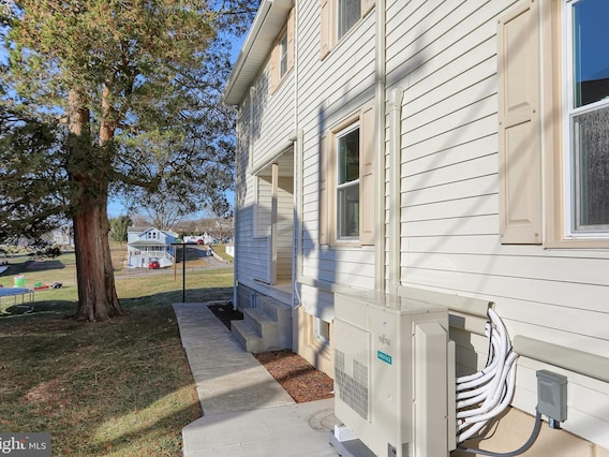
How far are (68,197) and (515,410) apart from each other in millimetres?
8718

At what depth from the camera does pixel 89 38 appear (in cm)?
763

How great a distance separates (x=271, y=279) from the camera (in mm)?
7921

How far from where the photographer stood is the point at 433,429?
2490 mm

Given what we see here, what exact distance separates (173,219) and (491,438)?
1965 inches

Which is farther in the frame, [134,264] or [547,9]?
[134,264]

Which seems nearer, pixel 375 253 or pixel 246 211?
pixel 375 253

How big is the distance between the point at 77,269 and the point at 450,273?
985 cm

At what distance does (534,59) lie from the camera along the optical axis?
92.2 inches

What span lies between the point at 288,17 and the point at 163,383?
5961 millimetres

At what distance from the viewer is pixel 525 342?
7.69 feet

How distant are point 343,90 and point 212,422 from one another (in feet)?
12.3

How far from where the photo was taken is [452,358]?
2593mm

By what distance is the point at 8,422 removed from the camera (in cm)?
414

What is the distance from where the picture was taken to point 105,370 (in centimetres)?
585

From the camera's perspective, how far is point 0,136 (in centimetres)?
681

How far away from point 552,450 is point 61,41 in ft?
28.5

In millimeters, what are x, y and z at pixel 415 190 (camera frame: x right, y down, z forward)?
(907, -311, 3482)

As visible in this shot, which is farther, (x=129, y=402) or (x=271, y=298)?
(x=271, y=298)

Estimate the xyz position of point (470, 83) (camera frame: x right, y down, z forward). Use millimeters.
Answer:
(1115, -977, 2855)

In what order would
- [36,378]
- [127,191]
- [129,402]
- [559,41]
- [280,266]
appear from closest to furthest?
[559,41] → [129,402] → [36,378] → [280,266] → [127,191]

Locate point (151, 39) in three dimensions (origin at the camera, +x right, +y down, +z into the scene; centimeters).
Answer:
(-289, -358, 825)

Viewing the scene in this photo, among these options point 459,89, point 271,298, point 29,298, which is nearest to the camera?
point 459,89
